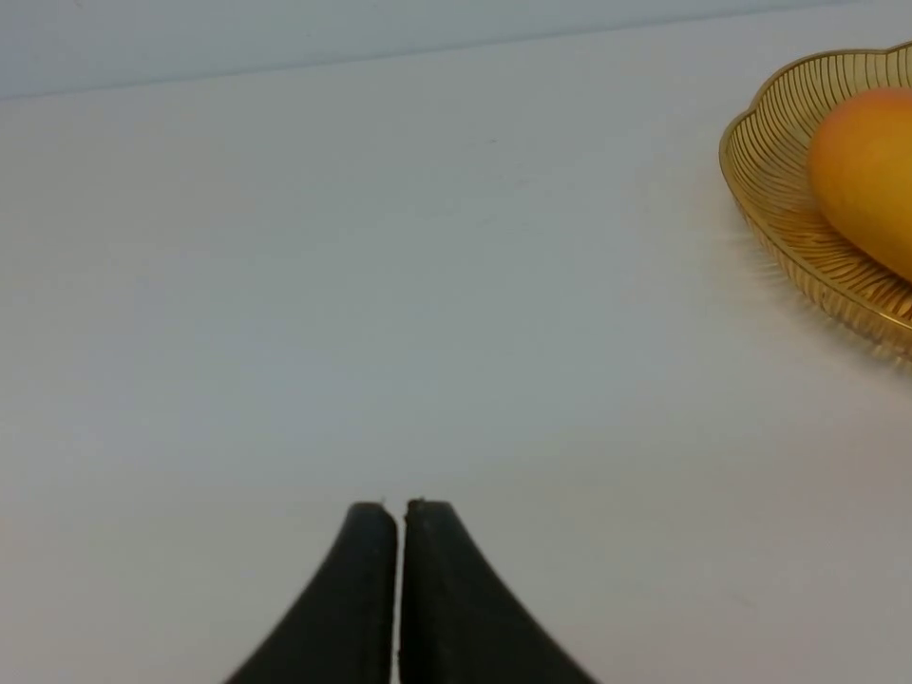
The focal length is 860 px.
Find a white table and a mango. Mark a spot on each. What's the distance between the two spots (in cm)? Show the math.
White table: at (148, 333), depth ≈ 37.6 cm
Mango: at (910, 189), depth ≈ 31.2 cm
Offset across the image ≈ 29.8 cm
Depth offset = 37.6 - 31.2 = 6.4 cm
Total distance = √(offset across the image² + depth offset²) = √(29.8² + 6.4²) = 30.5 cm
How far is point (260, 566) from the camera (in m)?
0.278
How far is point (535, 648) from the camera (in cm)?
7.9
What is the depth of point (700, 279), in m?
0.368
